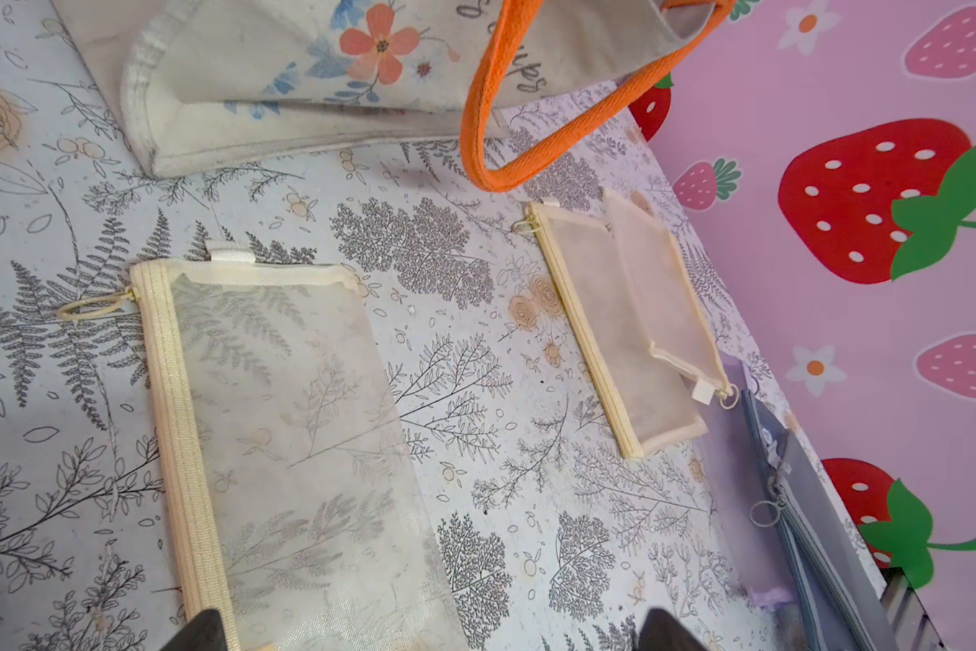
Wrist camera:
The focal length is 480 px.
Which thirds line could the cream pouch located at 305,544 reach without crossing the centre of the frame: left or right?
left
To slide the canvas bag located at 271,28 away from the centre of the photo, which side of it should you push on, left or right?
right
